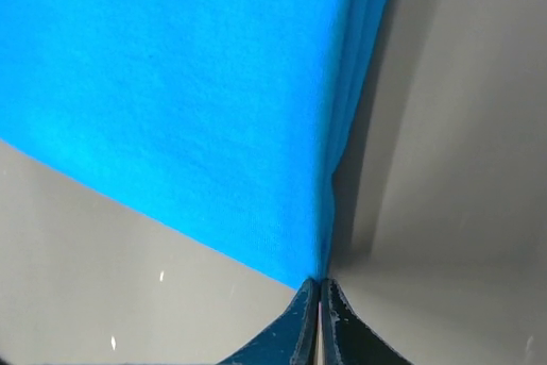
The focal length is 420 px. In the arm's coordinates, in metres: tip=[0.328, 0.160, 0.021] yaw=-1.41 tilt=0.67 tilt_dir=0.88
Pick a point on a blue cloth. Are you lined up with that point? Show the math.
Blue cloth: pixel (195, 96)
Spot straight below the gripper: (333, 277)
Error right in the picture ≈ -0.051 m
Error up in the picture ≈ 0.063 m
Picture right, in the arm's axes = (cos(yaw), sin(yaw)) = (cos(-1.41), sin(-1.41)) = (0.160, -0.987)
Picture up, in the arm's axes = (-sin(yaw), cos(yaw)) = (0.987, 0.160)
Move = error right × picture right + error up × picture up = -0.051 × (0.160, -0.987) + 0.063 × (0.987, 0.160) = (0.054, 0.060) m
Target = tip + move = (0.328, 0.160) + (0.054, 0.060) = (0.382, 0.220) m
Length of the move = √(0.054² + 0.060²) = 0.081 m
Lined up (within 0.02 m)? 0.081 ≥ 0.02, so no
